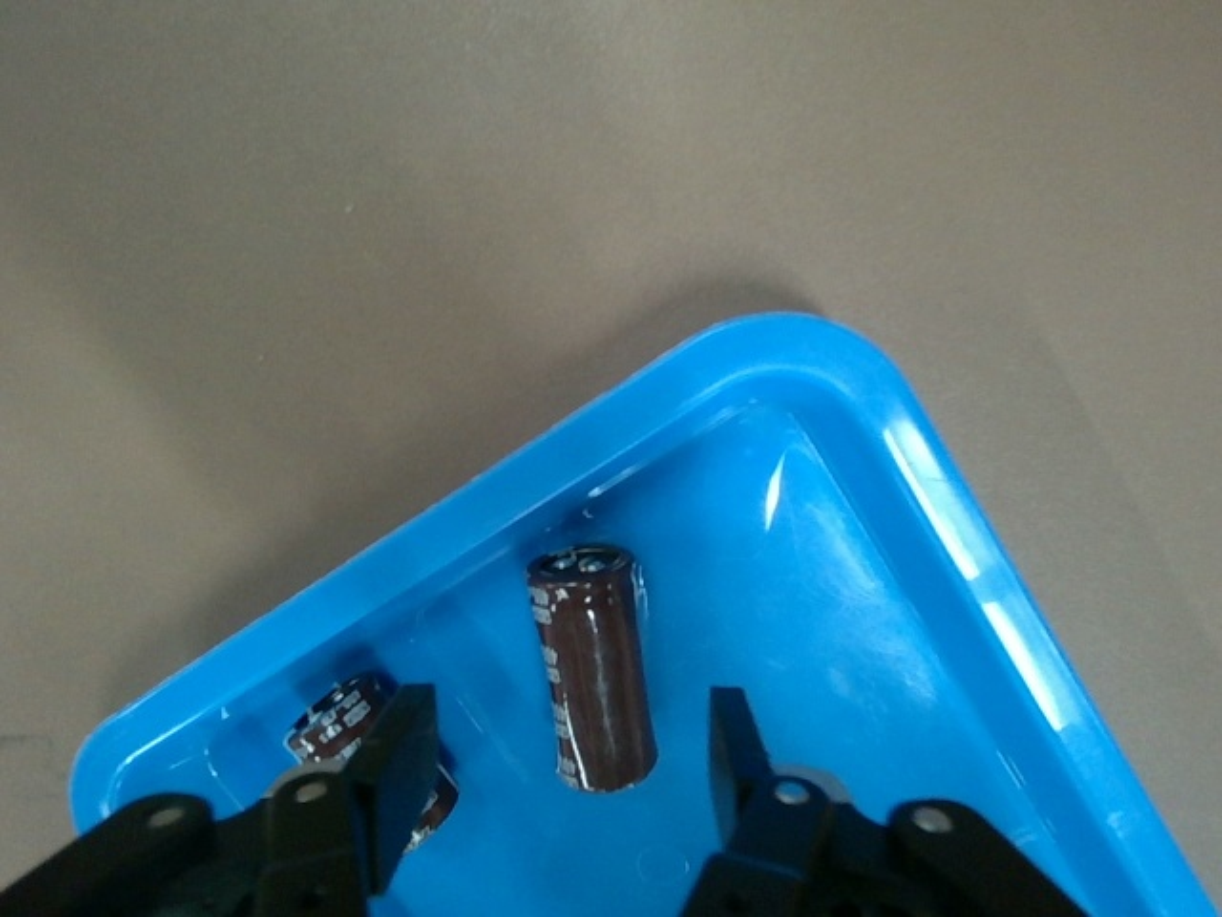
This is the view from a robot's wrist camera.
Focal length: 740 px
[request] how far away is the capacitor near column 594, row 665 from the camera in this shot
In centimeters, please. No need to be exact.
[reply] About 19 centimeters
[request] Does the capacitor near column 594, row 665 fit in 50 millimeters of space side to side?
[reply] Yes
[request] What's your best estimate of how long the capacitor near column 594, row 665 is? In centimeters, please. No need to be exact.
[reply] About 6 centimeters
